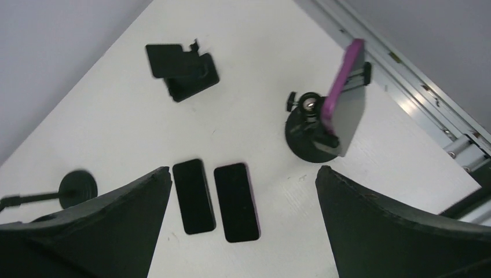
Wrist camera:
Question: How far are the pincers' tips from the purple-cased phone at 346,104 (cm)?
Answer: 12.3

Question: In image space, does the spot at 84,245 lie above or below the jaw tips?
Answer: below

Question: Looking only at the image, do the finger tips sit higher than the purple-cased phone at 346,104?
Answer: no

